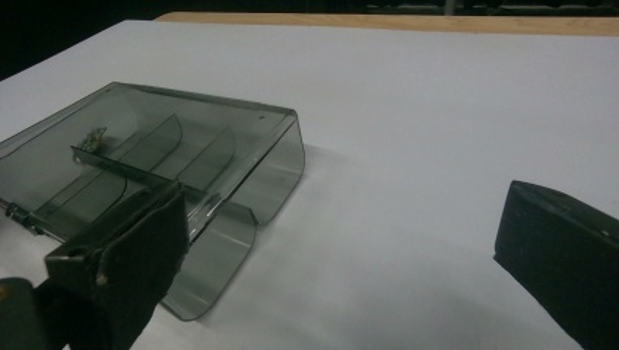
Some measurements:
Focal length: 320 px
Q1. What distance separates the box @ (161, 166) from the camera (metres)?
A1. 0.251 metres

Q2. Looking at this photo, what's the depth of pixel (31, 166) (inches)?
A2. 9.0 inches

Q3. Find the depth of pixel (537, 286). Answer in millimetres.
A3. 75 millimetres

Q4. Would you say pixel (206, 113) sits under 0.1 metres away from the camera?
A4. No

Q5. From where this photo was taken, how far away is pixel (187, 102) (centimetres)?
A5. 24.0 centimetres

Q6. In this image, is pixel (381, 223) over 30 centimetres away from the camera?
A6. No

